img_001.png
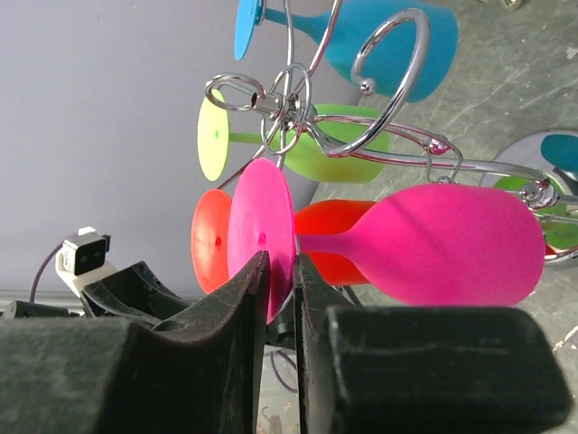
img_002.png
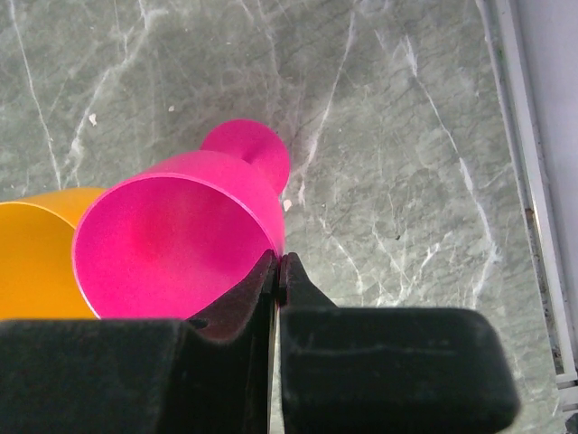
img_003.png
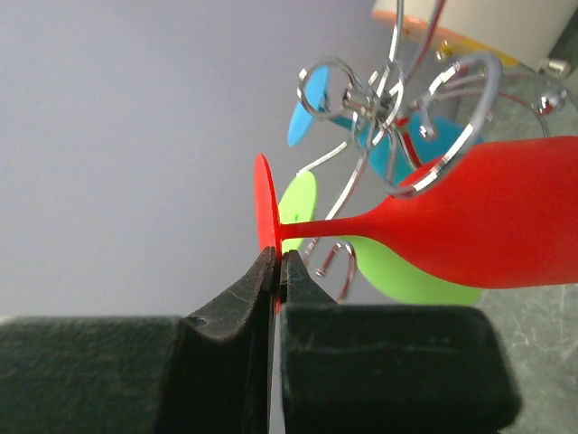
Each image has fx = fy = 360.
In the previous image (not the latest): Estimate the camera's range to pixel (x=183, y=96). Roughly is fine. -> 0.31 meters
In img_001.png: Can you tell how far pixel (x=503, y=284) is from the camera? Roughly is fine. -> 0.19 meters
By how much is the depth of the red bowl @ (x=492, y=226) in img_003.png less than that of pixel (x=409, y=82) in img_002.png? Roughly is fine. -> 0.13 meters
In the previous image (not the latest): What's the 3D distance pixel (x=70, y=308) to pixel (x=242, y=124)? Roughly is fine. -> 0.18 meters
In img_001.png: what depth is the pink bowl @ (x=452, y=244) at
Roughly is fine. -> 0.18 meters
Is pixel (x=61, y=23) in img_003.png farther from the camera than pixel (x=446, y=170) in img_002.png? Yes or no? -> yes
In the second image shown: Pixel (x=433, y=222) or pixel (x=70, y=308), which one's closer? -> pixel (x=70, y=308)
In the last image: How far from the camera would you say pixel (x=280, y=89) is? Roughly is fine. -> 0.64 meters
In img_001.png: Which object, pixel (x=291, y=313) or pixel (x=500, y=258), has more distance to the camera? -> pixel (x=291, y=313)
